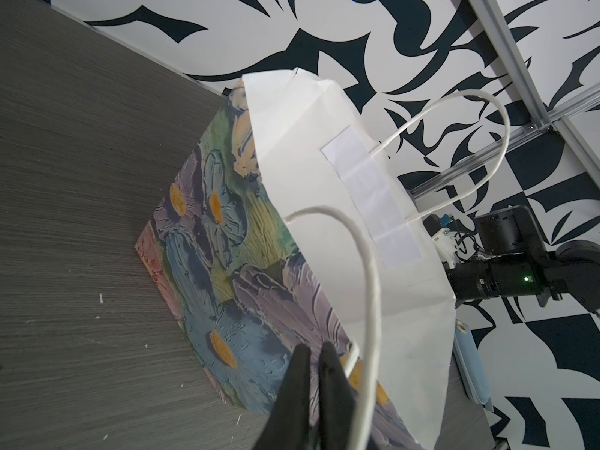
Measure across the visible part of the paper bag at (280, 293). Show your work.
Actual span ~ 27.2 cm
Opposite edges: (191, 343), (406, 224)
Apparent span = sqrt((406 - 191)**2 + (343 - 224)**2) = 246 px
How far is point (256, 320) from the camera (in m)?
0.190
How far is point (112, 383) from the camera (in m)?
0.252
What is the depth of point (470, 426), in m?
0.605
